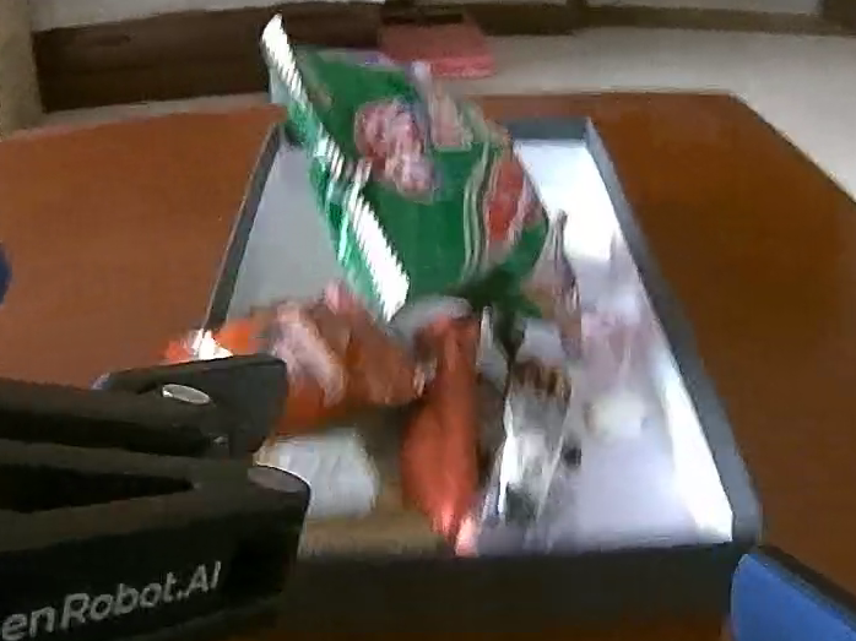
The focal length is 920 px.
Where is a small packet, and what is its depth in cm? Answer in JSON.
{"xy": [346, 365], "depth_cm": 29.4}
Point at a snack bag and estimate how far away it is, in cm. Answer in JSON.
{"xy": [427, 200], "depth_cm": 28.7}
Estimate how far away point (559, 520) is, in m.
0.271
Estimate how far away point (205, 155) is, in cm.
51.3
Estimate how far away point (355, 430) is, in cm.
28.9
